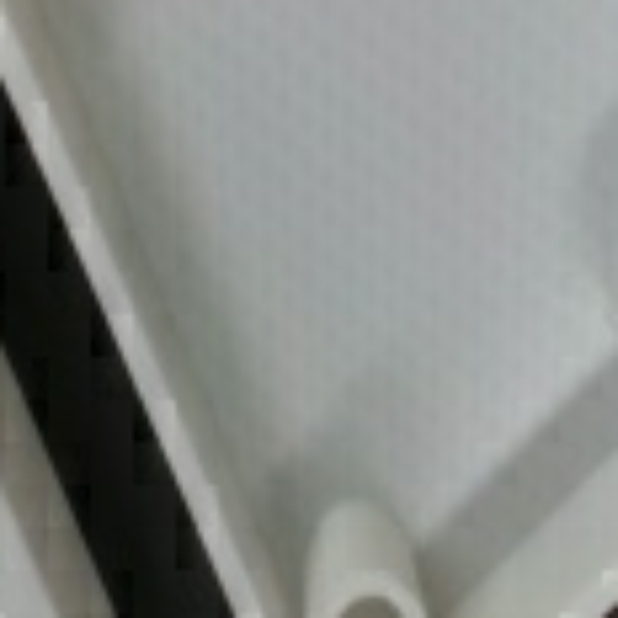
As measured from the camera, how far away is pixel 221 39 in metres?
0.22

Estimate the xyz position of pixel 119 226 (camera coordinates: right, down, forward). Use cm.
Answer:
(-4.9, -1.2, 21.6)

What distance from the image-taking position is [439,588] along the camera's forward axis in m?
0.25

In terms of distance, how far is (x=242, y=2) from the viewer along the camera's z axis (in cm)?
21.8

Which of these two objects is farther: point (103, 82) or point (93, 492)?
point (93, 492)

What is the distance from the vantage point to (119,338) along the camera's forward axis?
0.20 m

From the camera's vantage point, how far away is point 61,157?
19.5 cm

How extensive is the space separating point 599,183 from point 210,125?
10.4 cm

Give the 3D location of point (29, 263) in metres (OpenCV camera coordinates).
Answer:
(-0.078, -0.007, 0.227)

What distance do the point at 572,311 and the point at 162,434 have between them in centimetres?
11.5

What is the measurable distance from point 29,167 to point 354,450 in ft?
0.33

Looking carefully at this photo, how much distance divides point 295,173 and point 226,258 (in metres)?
0.02

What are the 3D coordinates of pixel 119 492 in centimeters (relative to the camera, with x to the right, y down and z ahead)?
(-5.5, 3.0, 24.2)

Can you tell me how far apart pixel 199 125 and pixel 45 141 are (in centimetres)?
4.4

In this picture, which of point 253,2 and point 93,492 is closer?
point 253,2

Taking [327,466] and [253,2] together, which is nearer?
[253,2]

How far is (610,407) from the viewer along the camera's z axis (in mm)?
245

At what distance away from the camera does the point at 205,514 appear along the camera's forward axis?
21.6 cm

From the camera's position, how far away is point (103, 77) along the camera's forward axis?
0.714 feet

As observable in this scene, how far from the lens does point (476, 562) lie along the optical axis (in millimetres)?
252

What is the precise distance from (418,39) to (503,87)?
24 millimetres
